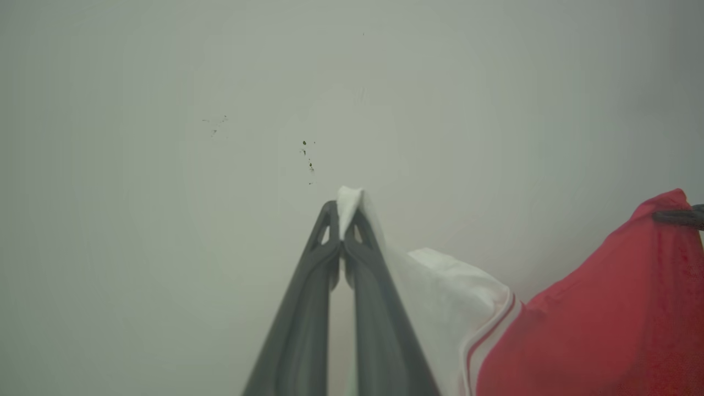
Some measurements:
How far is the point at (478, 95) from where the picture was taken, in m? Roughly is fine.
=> Approx. 0.46m.
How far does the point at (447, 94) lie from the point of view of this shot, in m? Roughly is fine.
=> Approx. 0.46m.
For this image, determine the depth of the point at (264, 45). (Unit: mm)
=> Approx. 412mm.
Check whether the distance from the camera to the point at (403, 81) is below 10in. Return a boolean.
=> False
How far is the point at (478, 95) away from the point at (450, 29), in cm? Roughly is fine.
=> Approx. 12cm.
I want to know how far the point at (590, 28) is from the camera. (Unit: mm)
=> Approx. 446mm.
